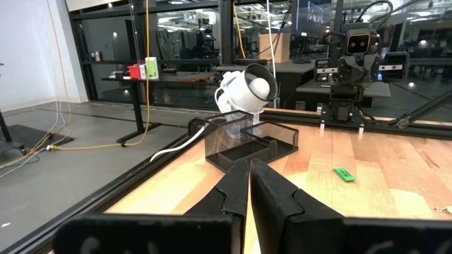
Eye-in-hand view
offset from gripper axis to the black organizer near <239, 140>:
1.5 cm to the right, 15.8 cm down.
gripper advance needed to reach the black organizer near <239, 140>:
41.3 cm.
